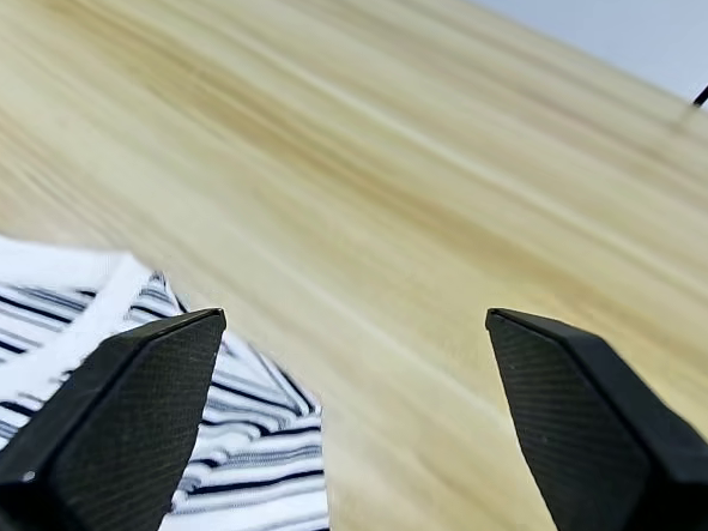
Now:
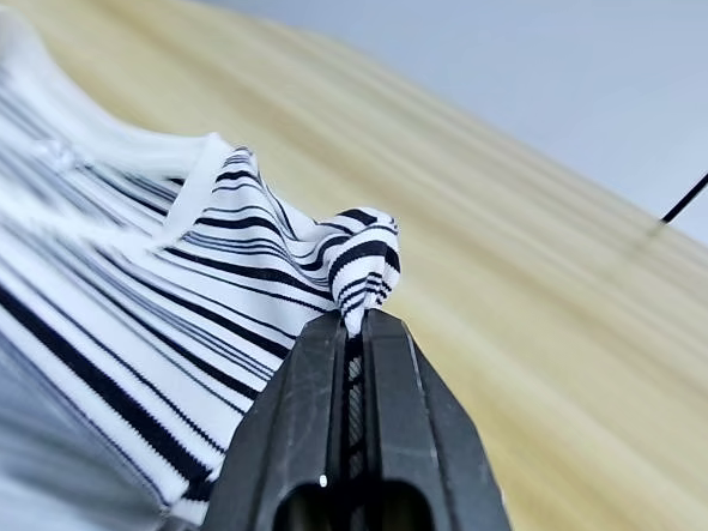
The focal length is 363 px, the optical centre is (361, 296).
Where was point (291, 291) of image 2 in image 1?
hidden
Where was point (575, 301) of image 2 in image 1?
[564, 269]
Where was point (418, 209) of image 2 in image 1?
[374, 178]
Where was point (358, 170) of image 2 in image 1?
[300, 137]
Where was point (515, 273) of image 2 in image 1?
[491, 247]
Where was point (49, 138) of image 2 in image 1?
out of view
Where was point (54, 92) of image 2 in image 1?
out of view
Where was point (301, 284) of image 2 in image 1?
hidden
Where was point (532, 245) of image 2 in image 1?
[518, 194]
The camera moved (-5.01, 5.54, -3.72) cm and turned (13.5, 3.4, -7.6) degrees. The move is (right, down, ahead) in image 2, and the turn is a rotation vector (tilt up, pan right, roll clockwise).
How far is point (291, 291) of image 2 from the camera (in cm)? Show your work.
In image 1: hidden, so can't triangulate
Depth by eye ≈ 13.6 cm
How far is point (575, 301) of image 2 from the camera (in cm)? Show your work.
In image 1: (564, 269)
Lens distortion: small
Without the rotation = (564, 269) rotated by (-13.5, -3.4, 7.6) degrees = (536, 380)
Shift in y = 380 - 301 = 79 px
Pixels from centre = 380 - 296 = 84 px
Depth = (focal length × move down - pixels from centre × move ahead) / shift = (363 × 5.54 - 84 × (-3.72)) / 79 = (2011.02 - (-312.48)) / 79 = 2323.5 / 79 = 29.4 cm
